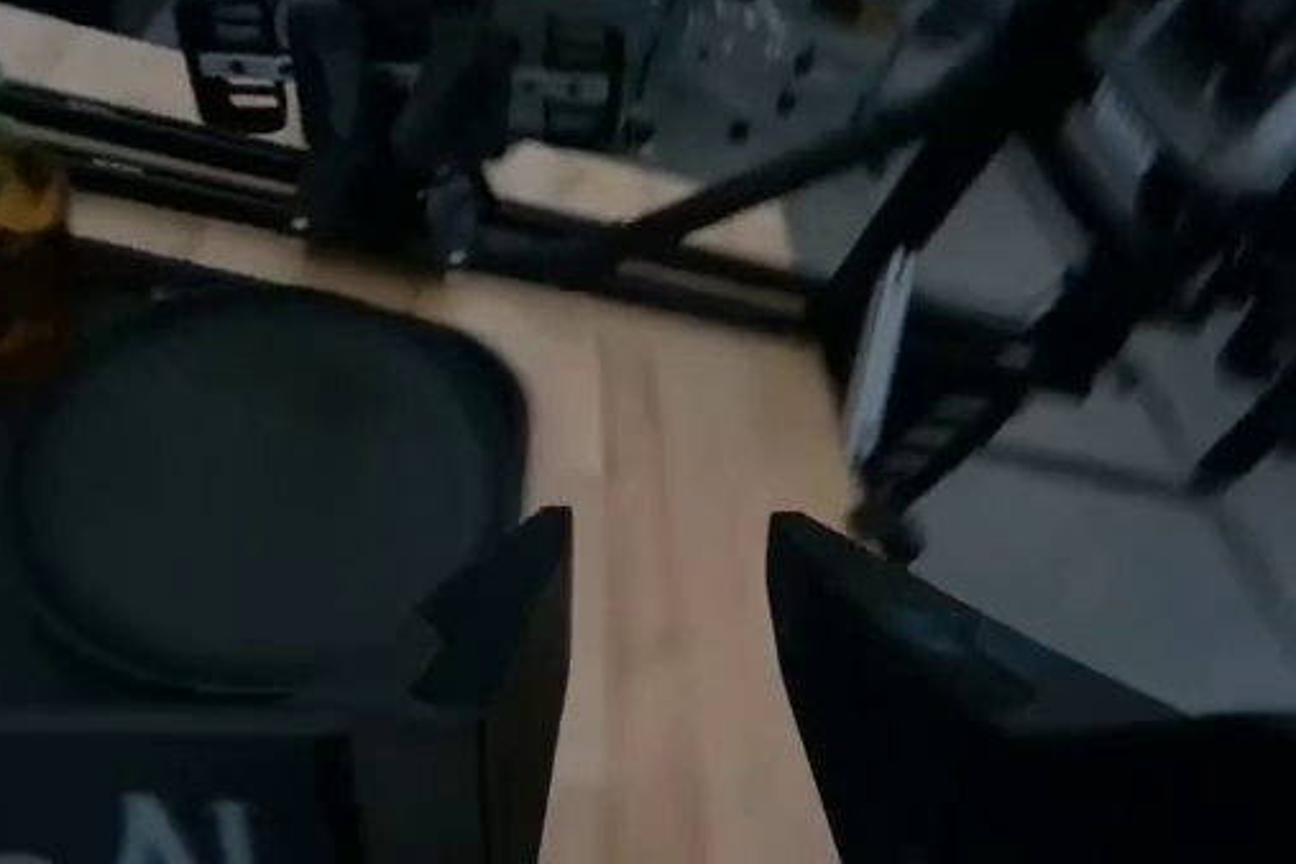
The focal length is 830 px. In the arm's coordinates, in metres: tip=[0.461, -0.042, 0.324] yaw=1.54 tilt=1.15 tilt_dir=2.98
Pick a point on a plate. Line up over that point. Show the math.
Plate: pixel (256, 497)
Where the gripper would land: below the image
Offset right in the image ≈ -0.116 m
Offset up in the image ≈ 0.211 m
Image right, in the arm's axes = (cos(yaw), sin(yaw)) = (cos(1.54), sin(1.54)) = (0.031, 1.000)
Image up, in the arm's axes = (-sin(yaw), cos(yaw)) = (-1.000, 0.031)
Move = offset right * image right + offset up * image up = -0.116 * (0.031, 1.000) + 0.211 * (-1.000, 0.031) = (-0.215, -0.109) m
Goal = tip + move = (0.461, -0.042) + (-0.215, -0.109) = (0.246, -0.151) m
Length of the move = sqrt((-0.215)^2 + (-0.109)^2) = 0.241 m
Lined up to begin with (within 0.02 m)? 0.241 >= 0.02, so no
